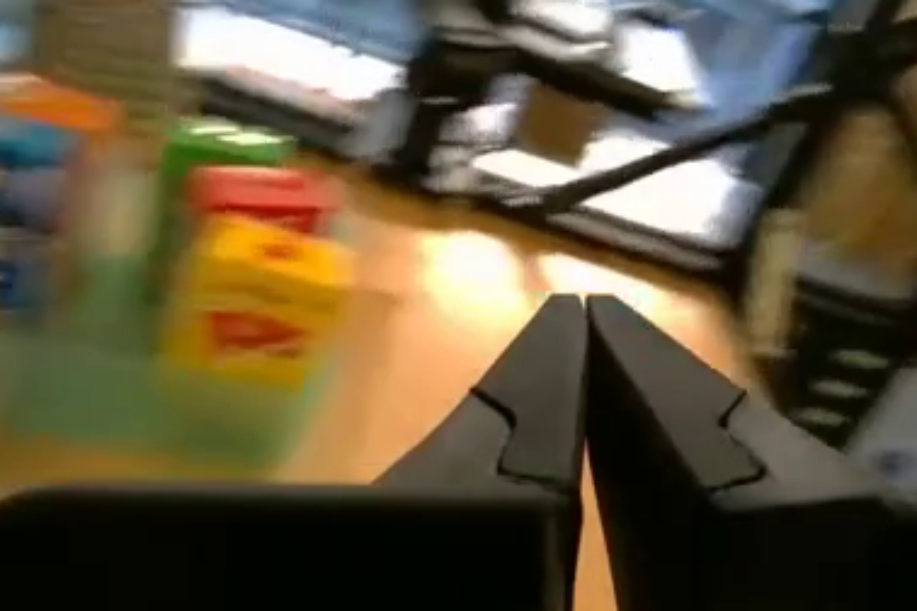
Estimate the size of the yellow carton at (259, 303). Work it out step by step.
Real span ≈ 8.3 cm
Edge pixels: (178, 283), (338, 323)
Apparent span = √((338 - 178)² + (323 - 283)²) = 165 px
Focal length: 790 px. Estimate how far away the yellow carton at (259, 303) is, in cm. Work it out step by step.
Distance = focal length × real span / apparent span = 790 × 8.3 / 165 = 39.7 cm
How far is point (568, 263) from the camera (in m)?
0.775
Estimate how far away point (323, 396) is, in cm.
50.2
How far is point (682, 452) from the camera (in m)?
0.064
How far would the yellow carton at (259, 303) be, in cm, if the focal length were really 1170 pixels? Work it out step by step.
Distance = focal length × real span / apparent span = 1170 × 8.3 / 165 = 58.9 cm
